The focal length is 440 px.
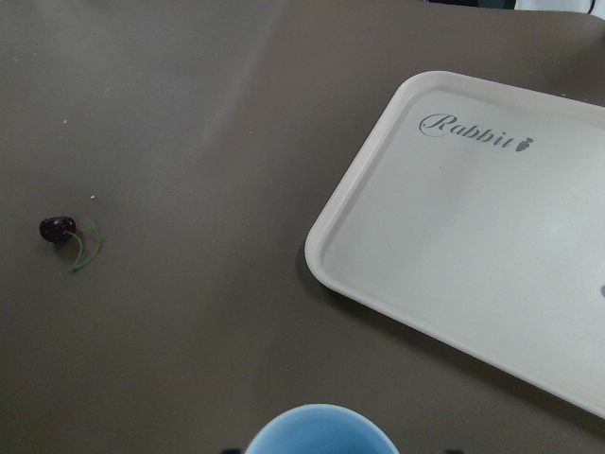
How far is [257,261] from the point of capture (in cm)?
33.6

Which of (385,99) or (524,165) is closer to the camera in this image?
(524,165)

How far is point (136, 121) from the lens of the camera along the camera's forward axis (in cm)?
44.0

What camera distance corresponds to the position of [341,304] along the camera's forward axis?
1.007 feet

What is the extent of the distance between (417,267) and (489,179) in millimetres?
92

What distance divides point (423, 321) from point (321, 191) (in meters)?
0.130

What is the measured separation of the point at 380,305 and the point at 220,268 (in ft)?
0.414

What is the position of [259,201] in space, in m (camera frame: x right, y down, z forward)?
(-0.037, -0.020, 0.363)

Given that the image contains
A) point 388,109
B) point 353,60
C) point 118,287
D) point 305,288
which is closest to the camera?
point 305,288

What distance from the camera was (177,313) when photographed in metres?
0.327

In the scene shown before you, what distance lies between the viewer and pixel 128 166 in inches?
16.19

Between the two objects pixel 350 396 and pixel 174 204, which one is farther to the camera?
pixel 174 204

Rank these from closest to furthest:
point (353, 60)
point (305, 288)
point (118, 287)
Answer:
point (305, 288)
point (118, 287)
point (353, 60)

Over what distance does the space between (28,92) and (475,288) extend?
51.5cm

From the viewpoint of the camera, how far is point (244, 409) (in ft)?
0.933

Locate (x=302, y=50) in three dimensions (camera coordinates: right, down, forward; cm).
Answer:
(-0.1, -17.9, 44.7)

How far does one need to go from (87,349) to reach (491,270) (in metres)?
0.297

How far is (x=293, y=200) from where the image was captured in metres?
0.357

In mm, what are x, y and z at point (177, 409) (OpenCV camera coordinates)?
(-85, 123, 292)

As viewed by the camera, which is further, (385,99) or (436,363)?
(385,99)

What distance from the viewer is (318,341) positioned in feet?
0.975

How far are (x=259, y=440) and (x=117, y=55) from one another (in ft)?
1.529

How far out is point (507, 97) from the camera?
14.33 inches
